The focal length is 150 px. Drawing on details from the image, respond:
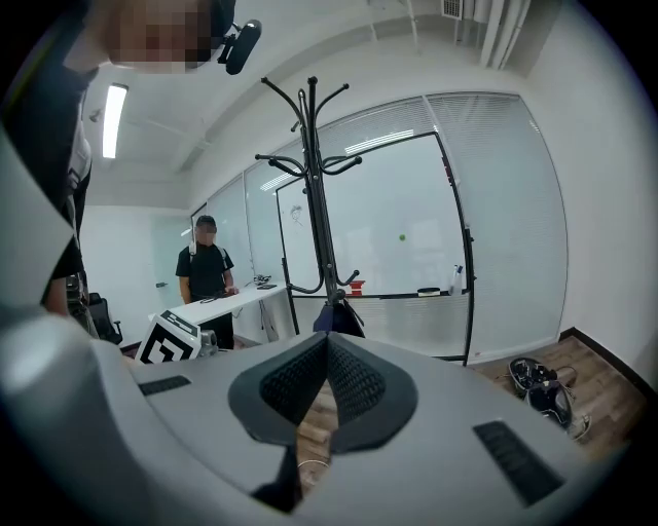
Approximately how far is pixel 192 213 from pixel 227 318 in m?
2.657

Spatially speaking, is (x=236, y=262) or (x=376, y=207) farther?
(x=236, y=262)

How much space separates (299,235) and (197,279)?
3.179 feet

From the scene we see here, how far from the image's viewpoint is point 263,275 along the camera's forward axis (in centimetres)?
156.7

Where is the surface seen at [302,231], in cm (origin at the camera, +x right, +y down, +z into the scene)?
(-19.0, -19.5, 106.9)

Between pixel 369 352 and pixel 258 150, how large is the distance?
7.288ft

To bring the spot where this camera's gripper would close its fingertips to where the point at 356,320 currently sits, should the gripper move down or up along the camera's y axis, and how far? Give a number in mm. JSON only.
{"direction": "down", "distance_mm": 86}

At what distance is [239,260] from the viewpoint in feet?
6.251

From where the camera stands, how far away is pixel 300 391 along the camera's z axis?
0.231ft

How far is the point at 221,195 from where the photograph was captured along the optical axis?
2023mm

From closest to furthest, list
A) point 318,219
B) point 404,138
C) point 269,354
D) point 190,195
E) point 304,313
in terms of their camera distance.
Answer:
point 269,354
point 318,219
point 404,138
point 304,313
point 190,195

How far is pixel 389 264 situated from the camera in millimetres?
819

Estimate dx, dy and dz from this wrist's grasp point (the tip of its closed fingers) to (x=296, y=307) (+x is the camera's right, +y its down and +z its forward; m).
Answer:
(-0.273, 0.353, 1.149)

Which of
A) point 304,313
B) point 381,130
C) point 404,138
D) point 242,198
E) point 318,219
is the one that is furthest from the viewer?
point 242,198

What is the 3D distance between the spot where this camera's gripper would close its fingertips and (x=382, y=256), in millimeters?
787

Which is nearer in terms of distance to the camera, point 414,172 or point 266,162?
point 414,172

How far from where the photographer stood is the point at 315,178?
38.3 cm

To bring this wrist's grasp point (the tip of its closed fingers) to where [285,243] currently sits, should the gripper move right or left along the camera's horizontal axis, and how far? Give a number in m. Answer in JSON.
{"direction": "left", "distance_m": 0.334}

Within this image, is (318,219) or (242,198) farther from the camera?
(242,198)

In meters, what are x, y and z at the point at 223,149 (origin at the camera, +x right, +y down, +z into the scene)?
(-1.707, -1.770, 1.889)

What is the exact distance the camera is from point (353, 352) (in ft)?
0.251

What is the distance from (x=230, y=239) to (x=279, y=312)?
128.3cm

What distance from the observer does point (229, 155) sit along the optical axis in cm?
181.9

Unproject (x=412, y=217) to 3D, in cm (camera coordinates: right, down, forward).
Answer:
(42.9, -21.9, 73.5)

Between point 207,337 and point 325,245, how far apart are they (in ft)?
1.035

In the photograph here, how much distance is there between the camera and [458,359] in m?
0.671

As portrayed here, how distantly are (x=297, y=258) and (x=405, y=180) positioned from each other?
0.852 meters
